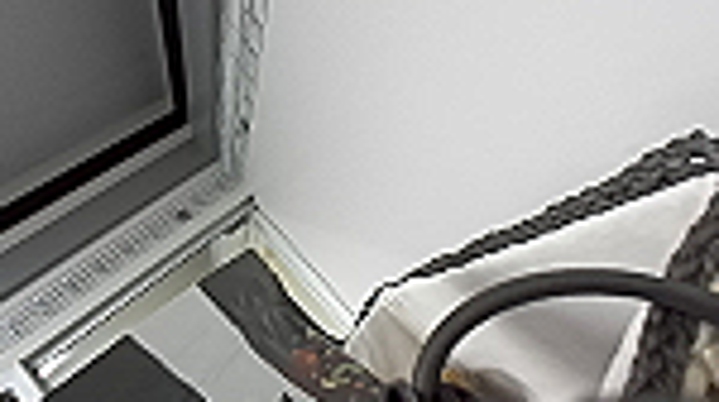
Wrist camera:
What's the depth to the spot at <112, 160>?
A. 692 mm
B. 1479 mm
B
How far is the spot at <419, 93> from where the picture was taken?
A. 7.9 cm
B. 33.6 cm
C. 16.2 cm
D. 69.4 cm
D
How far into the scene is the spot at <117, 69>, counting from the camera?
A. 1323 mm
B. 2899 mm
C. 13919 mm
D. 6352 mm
A
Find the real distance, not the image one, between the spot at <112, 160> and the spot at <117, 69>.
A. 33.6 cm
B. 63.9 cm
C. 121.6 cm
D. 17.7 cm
A
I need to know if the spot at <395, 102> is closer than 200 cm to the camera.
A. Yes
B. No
A
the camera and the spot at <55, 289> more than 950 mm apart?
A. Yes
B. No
A
